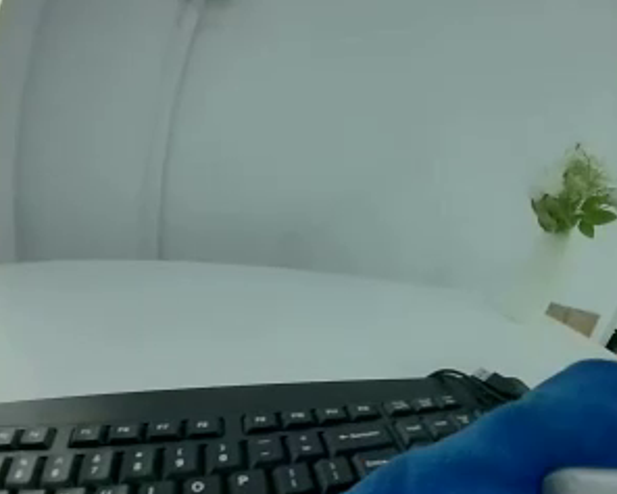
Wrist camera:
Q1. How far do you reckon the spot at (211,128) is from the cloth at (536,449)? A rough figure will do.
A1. Approximately 0.68 m.

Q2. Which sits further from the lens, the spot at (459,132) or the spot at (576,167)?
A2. I think the spot at (459,132).

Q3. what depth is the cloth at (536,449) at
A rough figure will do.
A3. The depth is 0.07 m.

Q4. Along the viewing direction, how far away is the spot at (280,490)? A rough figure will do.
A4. The spot at (280,490) sits about 0.11 m away.

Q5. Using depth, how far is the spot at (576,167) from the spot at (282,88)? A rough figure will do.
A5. Around 0.53 m, point to point.

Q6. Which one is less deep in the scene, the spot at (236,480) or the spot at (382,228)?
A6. I'd say the spot at (236,480).

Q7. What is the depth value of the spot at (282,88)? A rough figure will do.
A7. About 0.64 m.

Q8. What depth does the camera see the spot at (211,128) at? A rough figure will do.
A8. Looks like 0.63 m.

